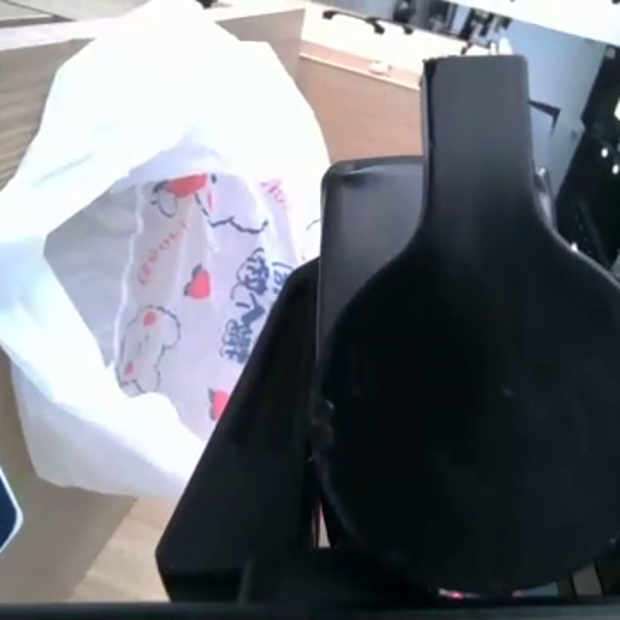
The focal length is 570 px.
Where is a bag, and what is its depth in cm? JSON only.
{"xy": [143, 257], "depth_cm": 46.6}
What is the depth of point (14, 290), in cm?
28.0
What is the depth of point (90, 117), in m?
0.262
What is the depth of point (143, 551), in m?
0.579
